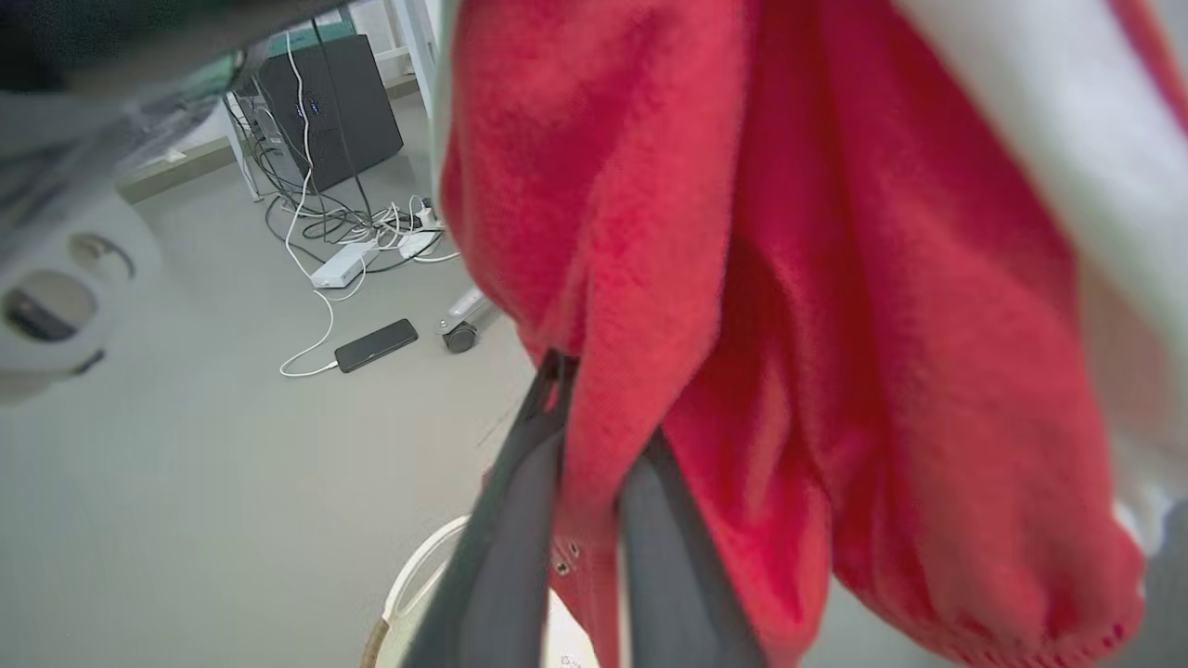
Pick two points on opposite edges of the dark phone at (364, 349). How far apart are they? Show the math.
Actual size ≈ 16.1 cm
Edges: (338, 362), (413, 328)
Size in pixels = √((413 − 338)² + (362 − 328)²) = 82 px
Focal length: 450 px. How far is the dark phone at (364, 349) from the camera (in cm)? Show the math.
Depth = focal length × actual size ÷ size in pixels = 450 × 16.1 ÷ 82 = 88.4 cm
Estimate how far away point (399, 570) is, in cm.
58.0
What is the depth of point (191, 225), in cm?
161.1
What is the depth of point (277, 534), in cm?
63.7
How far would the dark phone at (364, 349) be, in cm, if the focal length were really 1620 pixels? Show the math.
Depth = focal length × actual size ÷ size in pixels = 1620 × 16.1 ÷ 82 = 318.1 cm
